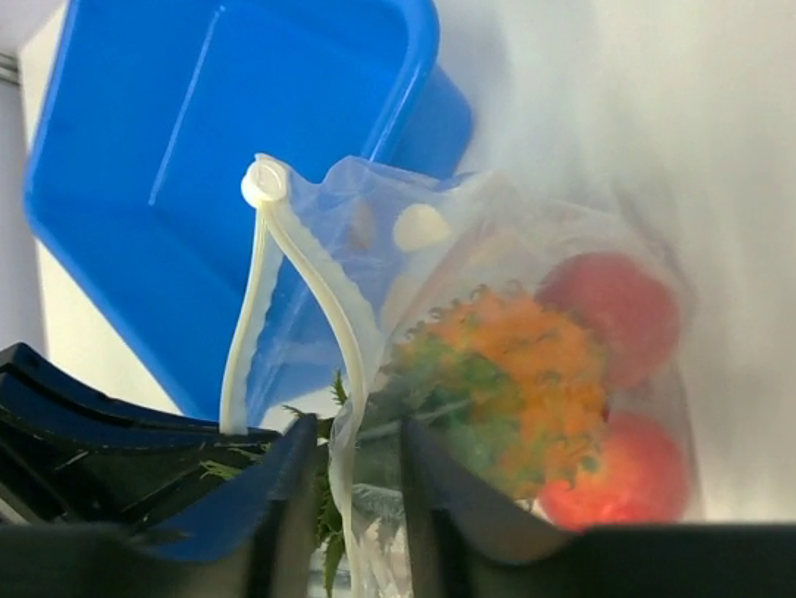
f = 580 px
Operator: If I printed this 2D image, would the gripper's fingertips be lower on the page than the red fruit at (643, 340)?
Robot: yes
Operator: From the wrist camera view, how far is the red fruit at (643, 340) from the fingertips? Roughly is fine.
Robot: 23 centimetres
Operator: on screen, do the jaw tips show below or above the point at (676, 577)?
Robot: above
